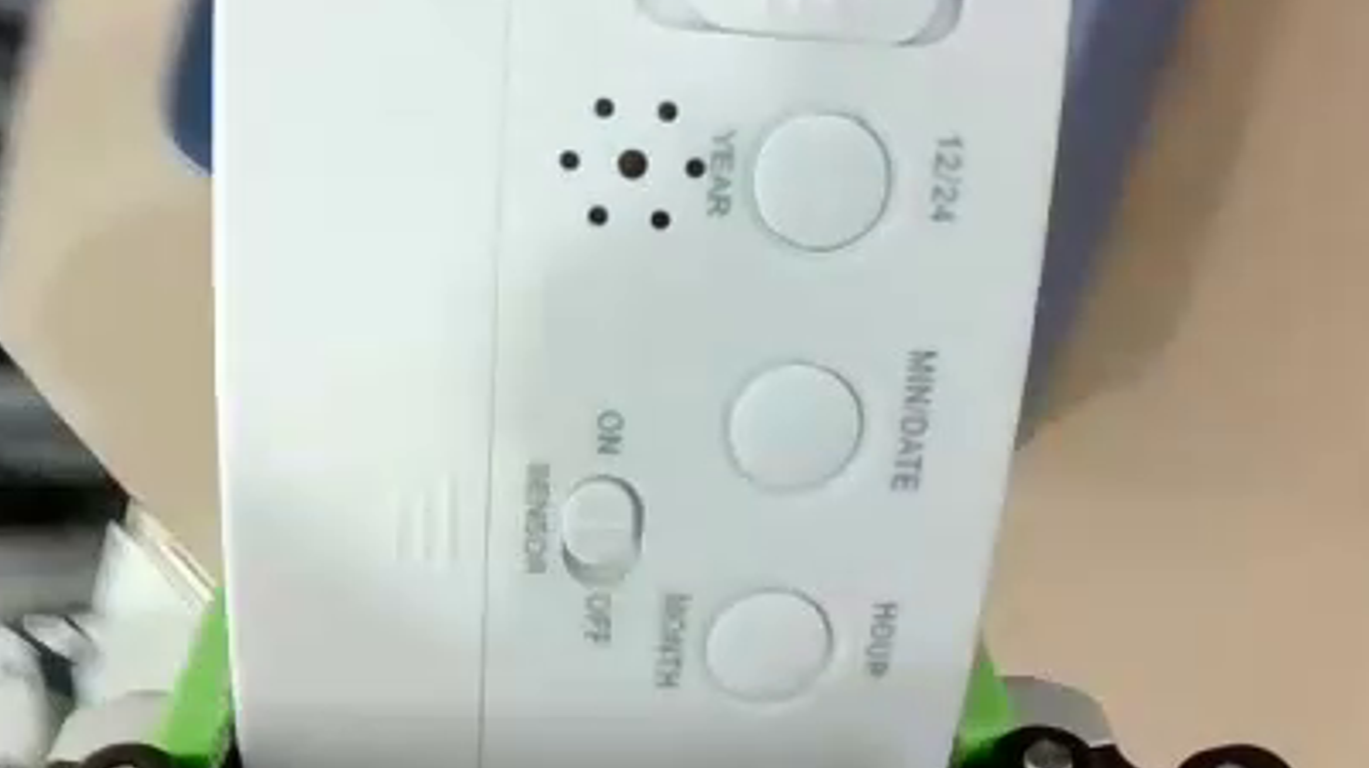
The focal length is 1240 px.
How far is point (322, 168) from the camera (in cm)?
9.4
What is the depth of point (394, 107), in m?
0.09
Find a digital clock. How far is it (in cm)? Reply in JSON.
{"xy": [626, 267], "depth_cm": 9.5}
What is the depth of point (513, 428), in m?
0.10
